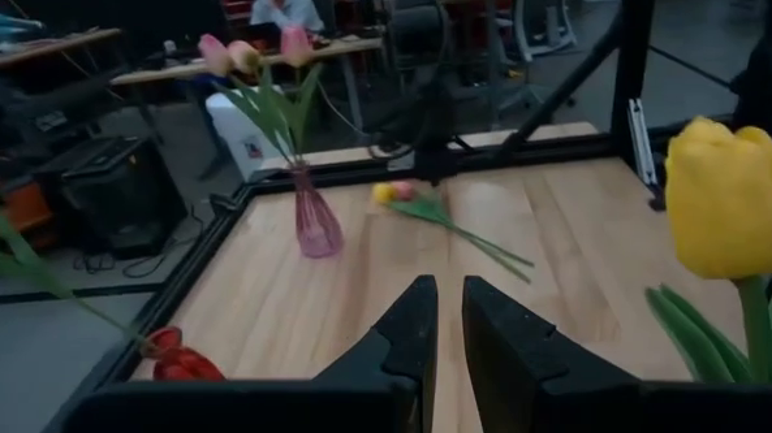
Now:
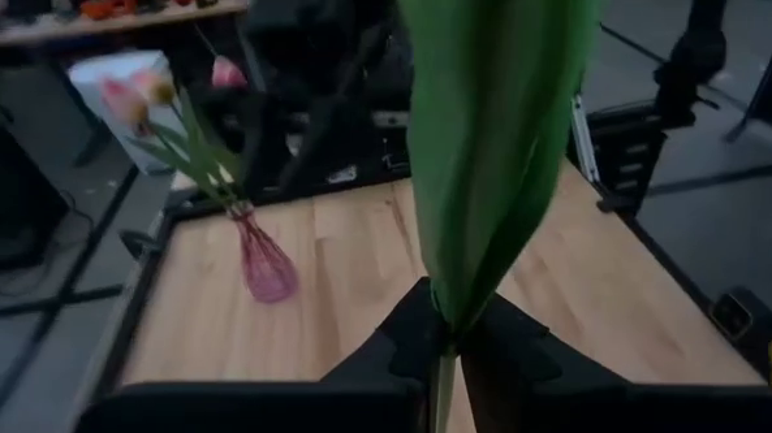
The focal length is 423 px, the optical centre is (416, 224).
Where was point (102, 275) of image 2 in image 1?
hidden
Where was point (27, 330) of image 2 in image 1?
[139, 306]
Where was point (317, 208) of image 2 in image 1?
[373, 192]
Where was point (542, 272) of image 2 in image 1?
[576, 254]
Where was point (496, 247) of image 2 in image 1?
moved
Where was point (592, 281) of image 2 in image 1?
[629, 267]
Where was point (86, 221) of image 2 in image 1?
[198, 224]
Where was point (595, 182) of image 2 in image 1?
[652, 184]
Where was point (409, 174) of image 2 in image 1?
[462, 169]
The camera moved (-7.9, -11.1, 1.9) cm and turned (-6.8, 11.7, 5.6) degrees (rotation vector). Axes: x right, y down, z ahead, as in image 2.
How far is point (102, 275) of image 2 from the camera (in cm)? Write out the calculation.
Same point in image 1: hidden, so can't triangulate
Depth by eye ~ 183.4 cm
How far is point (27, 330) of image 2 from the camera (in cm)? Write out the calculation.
Same point in image 1: (139, 306)
Lens distortion: small
Corrected for the turn = (139, 306) rotated by (6.8, -11.7, -5.6) degrees = (12, 300)
Parallax in y = 300 - 330 = -30 px
Pixels from centre = 300 - 224 = 76 px
Depth = (focal length * move down - pixels from centre * move ahead) / parallax = (423 * (-11.1) - 76 * 1.9) / (-30) = (-4695.3 - 144.4) / (-30) = -4839.7 / (-30) = 161.3 cm
